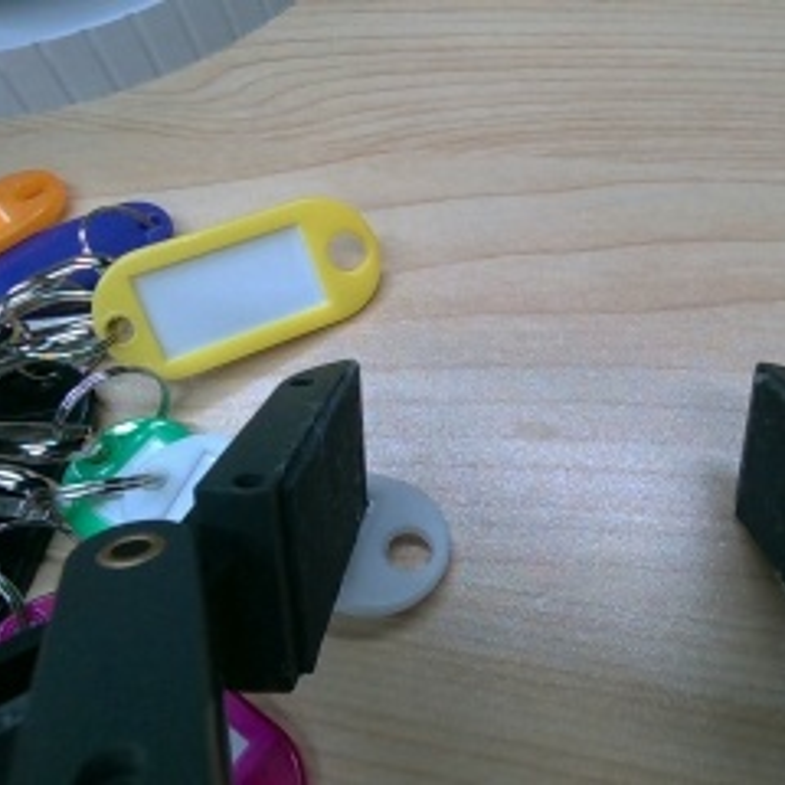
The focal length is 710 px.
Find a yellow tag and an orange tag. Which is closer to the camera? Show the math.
Yellow tag: pixel (243, 286), depth: about 12.0 cm
Orange tag: pixel (14, 207), depth: about 14.1 cm
Comparison: 12.0 < 14.1
Closer: yellow tag
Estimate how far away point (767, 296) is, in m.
0.127
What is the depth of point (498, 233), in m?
0.137
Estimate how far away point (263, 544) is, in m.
0.066
